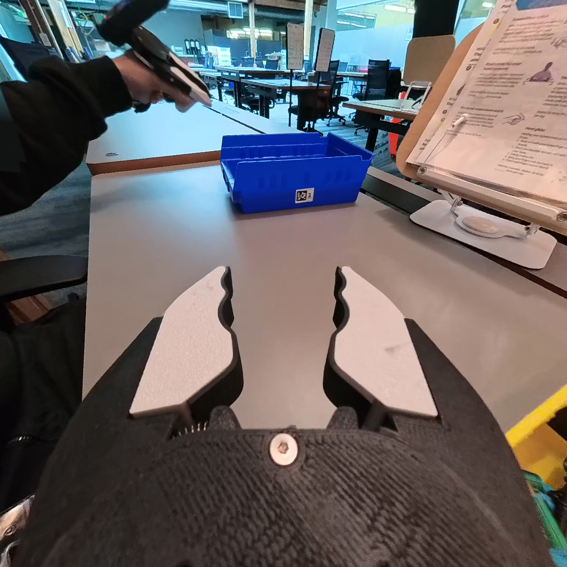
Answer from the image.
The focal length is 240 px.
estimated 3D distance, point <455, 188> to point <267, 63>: 5133 millimeters
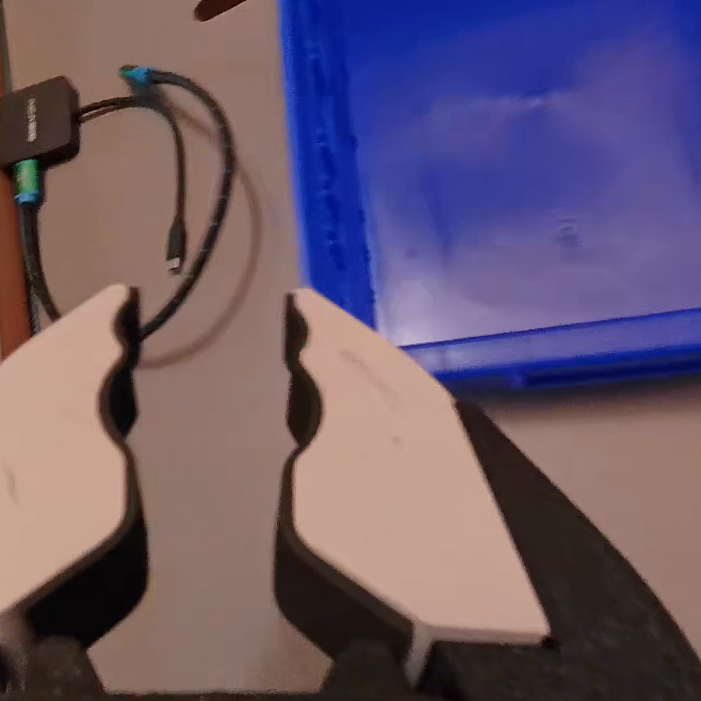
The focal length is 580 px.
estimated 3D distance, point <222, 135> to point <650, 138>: 214 millimeters
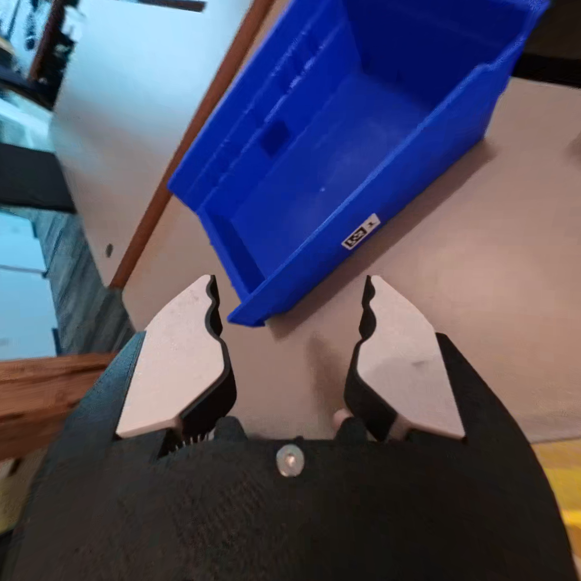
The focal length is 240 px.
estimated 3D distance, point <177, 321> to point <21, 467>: 4640 millimeters
